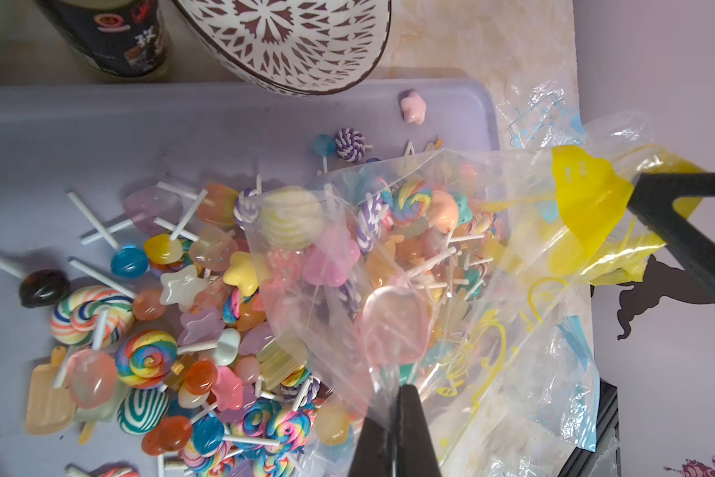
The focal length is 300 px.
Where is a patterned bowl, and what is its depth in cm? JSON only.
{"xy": [299, 41], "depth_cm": 18.0}
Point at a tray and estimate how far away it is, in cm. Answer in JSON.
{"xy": [92, 140], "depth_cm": 13.9}
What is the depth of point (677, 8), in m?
0.416
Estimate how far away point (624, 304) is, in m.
0.532
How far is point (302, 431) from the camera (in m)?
0.176
